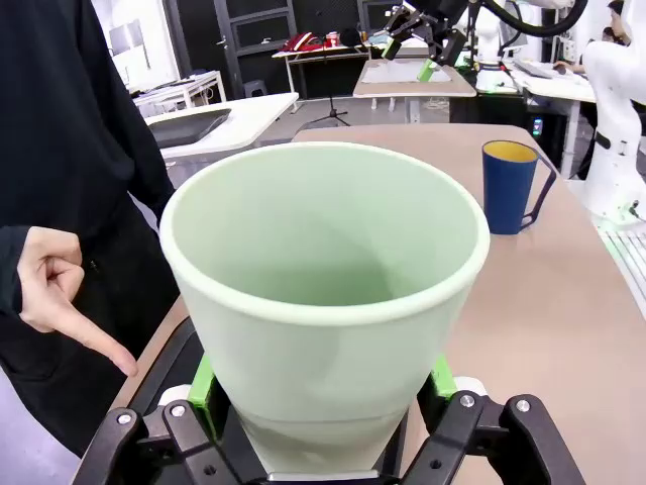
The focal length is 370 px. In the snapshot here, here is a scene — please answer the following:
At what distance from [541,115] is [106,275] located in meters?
2.85

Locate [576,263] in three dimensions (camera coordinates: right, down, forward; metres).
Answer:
(0.338, 0.019, 0.406)

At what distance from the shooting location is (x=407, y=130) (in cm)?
84.9

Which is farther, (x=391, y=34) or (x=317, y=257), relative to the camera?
(x=391, y=34)

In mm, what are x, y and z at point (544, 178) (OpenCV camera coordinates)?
(415, -132, 591)

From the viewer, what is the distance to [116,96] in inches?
18.09

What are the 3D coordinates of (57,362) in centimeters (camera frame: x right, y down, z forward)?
(-34.9, 14.8, 37.2)

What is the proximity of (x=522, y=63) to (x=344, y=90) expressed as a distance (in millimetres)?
2646

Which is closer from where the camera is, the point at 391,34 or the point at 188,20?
the point at 391,34

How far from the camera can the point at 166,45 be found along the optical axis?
14.598 feet

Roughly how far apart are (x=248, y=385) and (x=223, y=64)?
5606mm

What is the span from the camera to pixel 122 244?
47.3 cm

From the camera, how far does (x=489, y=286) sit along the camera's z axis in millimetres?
402

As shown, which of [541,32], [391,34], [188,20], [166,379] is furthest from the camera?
[188,20]

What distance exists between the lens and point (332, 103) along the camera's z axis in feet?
14.18

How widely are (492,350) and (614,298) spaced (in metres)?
0.19

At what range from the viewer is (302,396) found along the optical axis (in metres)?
0.08

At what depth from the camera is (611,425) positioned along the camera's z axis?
23.0 cm

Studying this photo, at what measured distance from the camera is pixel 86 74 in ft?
1.26

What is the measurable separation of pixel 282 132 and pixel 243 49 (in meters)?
1.81

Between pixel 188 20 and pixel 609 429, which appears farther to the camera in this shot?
pixel 188 20

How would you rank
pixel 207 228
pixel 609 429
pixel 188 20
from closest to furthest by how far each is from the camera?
1. pixel 207 228
2. pixel 609 429
3. pixel 188 20

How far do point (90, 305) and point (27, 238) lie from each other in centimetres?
20.0
